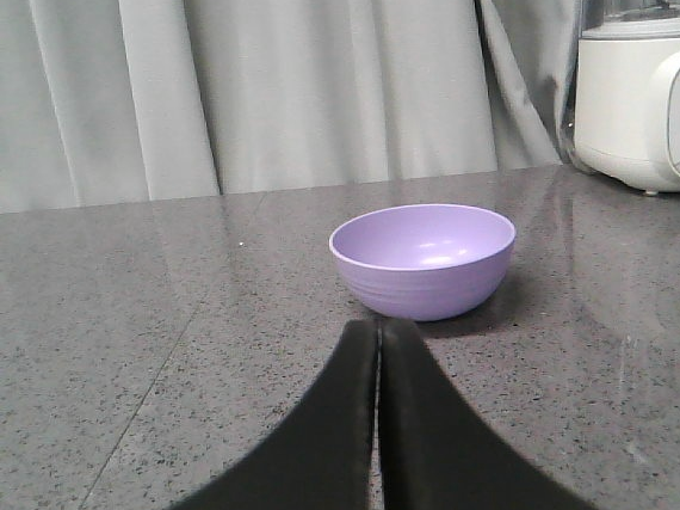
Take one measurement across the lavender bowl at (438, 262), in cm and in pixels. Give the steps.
Actual size ≈ 11.4 cm
Opposite edges: (337, 262), (508, 262)
Size in the image = 508 - 337 = 171 px
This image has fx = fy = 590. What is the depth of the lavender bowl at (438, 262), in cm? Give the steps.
Depth = focal length × actual size / size in the image = 590 × 11.4 / 171 = 39.3 cm
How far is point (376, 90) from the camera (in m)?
0.778
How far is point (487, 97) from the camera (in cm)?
77.4
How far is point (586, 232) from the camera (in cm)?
55.4
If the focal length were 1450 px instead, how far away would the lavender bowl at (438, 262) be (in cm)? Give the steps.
Depth = focal length × actual size / size in the image = 1450 × 11.4 / 171 = 96.7 cm
